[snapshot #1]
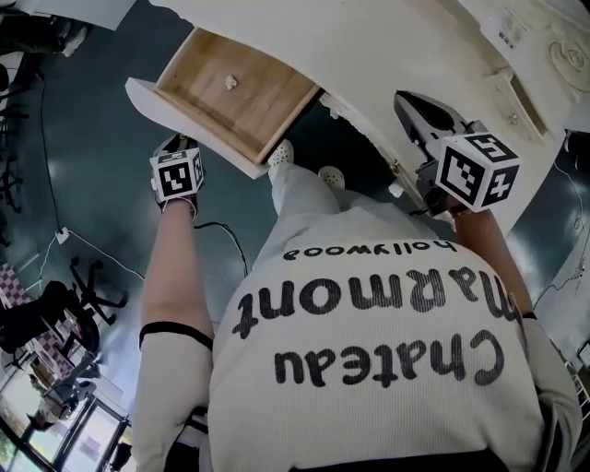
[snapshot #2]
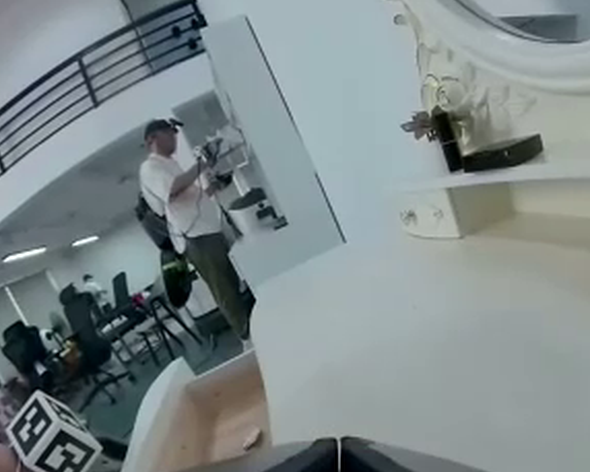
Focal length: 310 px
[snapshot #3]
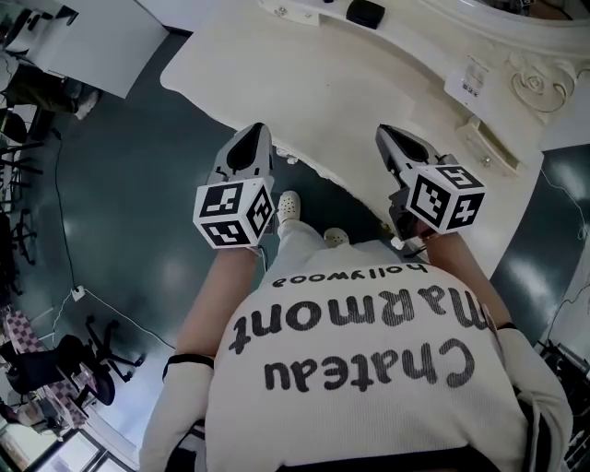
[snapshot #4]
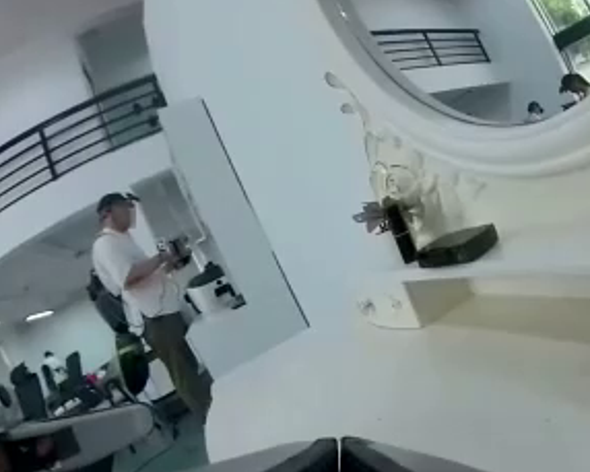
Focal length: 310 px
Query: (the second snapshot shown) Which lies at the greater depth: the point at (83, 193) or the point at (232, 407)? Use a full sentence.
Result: As for the point at (83, 193) and the point at (232, 407), the farther away is the point at (83, 193).
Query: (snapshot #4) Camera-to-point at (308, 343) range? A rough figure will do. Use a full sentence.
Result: The scene depth at the point at (308, 343) is 550 mm.
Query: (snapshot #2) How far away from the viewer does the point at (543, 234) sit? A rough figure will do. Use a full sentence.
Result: Along the camera's viewing axis, the point at (543, 234) is 286 mm out.
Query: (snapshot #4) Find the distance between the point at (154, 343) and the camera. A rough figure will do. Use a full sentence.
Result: By my estimate, the point at (154, 343) is 2059 mm from the camera.
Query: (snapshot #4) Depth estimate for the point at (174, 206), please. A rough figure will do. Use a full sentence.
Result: The estimated depth of the point at (174, 206) from the camera is 3983 mm.
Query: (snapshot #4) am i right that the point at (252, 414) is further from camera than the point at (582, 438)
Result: Yes.
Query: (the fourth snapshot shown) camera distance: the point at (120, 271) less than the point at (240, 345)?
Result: No.
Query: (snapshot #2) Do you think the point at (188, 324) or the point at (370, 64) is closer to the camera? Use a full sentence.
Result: Comparing how far the point at (188, 324) and the point at (370, 64) are from the camera, the nearer is the point at (370, 64).
